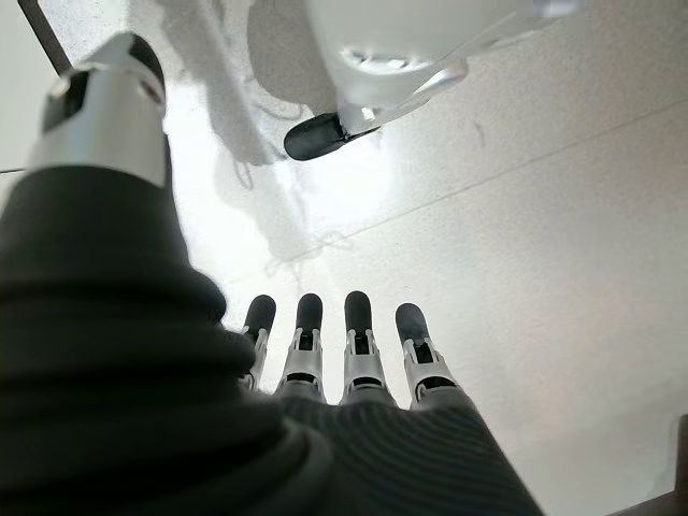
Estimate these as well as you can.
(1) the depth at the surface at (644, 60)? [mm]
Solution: 642 millimeters
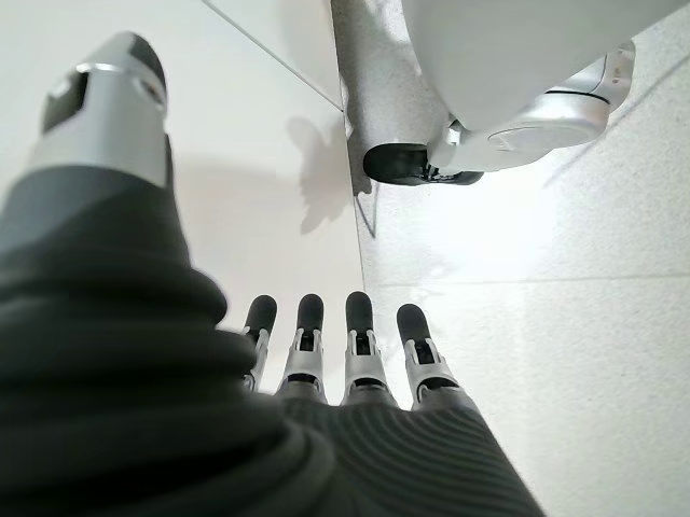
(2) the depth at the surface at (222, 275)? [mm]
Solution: 183 millimeters
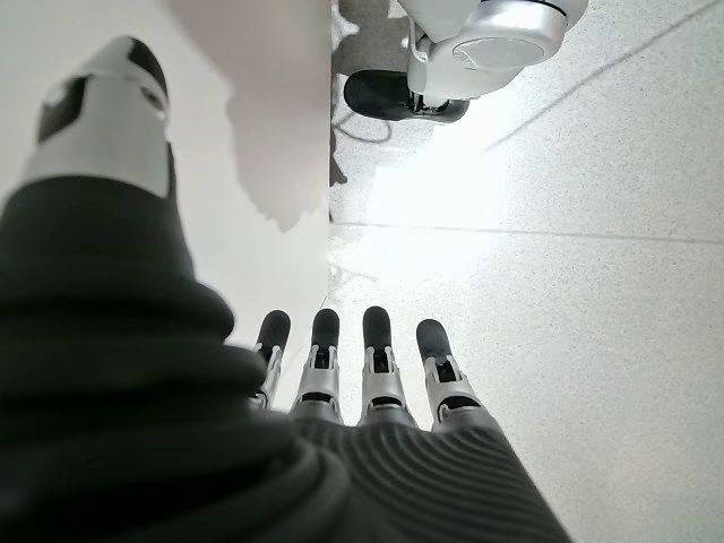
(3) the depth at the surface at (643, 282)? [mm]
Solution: 588 millimeters
